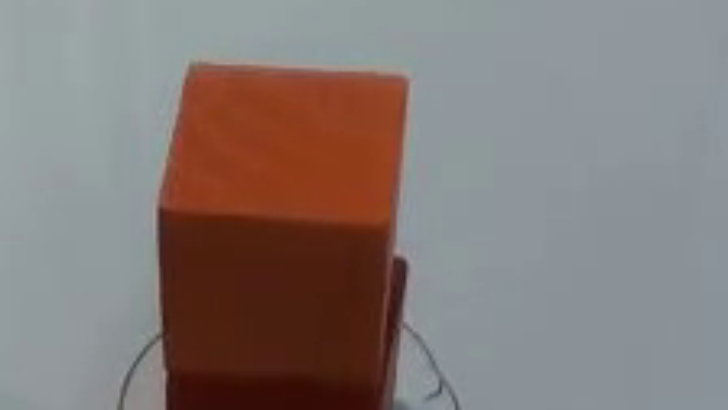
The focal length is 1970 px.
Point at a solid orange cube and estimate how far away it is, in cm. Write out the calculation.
Location: (284, 170)
Endpoints: (262, 375), (291, 71)
Size in pixels = sqrt((291 - 262)**2 + (375 - 71)**2) = 305 px
True size ~ 6.7 cm
Distance from the camera = focal length * true size / size in pixels = 1970 * 6.7 / 305 = 43.3 cm
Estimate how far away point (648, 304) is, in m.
0.534
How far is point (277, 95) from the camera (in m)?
0.434
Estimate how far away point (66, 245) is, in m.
0.559
